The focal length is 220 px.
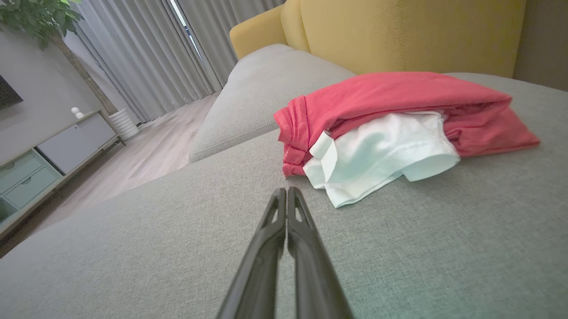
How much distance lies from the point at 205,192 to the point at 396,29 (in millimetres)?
512

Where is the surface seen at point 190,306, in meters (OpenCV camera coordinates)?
(-0.074, 0.101, 0.169)

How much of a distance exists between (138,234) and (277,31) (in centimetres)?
263.9

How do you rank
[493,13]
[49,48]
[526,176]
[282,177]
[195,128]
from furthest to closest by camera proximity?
[49,48]
[195,128]
[493,13]
[282,177]
[526,176]

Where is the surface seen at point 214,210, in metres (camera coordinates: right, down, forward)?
(-0.080, 0.038, 0.252)

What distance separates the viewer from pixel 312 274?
0.063 meters

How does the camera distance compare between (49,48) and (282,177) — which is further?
(49,48)

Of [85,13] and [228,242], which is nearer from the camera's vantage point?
[228,242]

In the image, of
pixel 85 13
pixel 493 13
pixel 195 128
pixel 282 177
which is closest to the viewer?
pixel 282 177

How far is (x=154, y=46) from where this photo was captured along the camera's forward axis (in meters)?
3.052

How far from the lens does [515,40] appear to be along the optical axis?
45.5 cm

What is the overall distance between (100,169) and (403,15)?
2800 millimetres

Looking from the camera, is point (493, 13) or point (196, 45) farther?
point (196, 45)

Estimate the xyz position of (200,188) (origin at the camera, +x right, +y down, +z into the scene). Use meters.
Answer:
(-0.119, 0.016, 0.309)

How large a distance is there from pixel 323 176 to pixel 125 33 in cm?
404.8

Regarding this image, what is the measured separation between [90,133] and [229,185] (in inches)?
112.21

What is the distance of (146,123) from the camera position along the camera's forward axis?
345.6 cm

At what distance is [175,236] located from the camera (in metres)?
0.239

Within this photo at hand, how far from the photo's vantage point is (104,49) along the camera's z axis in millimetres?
2991

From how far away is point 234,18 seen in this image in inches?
116.56

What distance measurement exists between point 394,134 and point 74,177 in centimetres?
325.8

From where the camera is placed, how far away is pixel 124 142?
9.376 feet

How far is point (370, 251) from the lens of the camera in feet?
0.513
